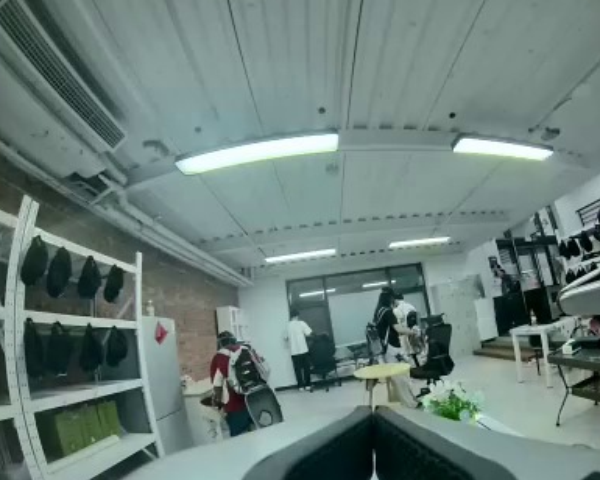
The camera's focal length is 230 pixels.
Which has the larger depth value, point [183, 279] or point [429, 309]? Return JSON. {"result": "point [429, 309]"}
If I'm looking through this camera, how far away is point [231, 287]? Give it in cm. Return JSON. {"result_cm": 537}
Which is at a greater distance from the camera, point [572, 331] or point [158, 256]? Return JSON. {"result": "point [158, 256]"}
